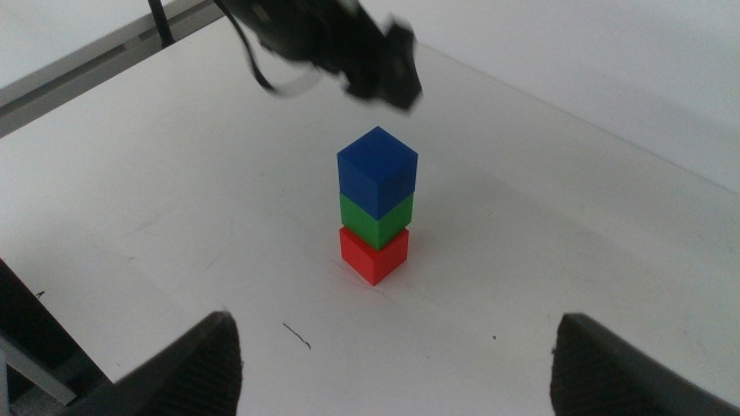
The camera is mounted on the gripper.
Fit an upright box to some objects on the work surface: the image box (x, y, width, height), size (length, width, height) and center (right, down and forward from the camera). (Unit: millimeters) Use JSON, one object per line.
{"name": "red cube", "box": [340, 226, 69, 61], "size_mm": [66, 34, 49], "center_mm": [4, 53, 526]}

